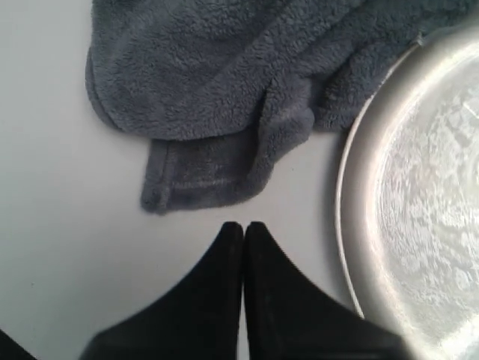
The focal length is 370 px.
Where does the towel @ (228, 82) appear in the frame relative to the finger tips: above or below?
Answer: above
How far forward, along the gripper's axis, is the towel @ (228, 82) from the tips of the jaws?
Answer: about 10.6 centimetres
